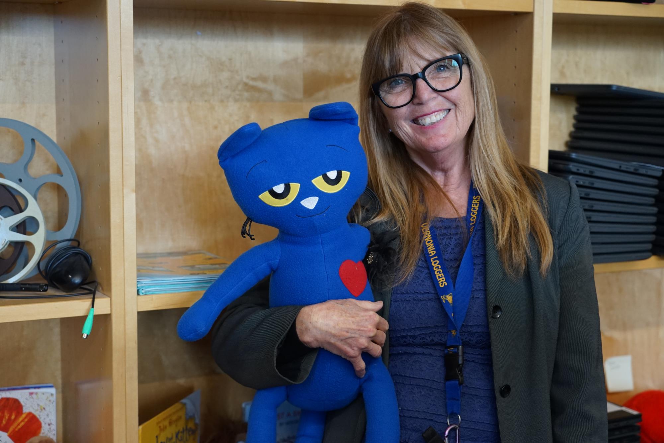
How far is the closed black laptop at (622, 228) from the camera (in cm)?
152.0
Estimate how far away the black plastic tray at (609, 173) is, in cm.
151.6
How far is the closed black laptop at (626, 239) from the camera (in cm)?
152.3
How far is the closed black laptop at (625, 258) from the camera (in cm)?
152.3
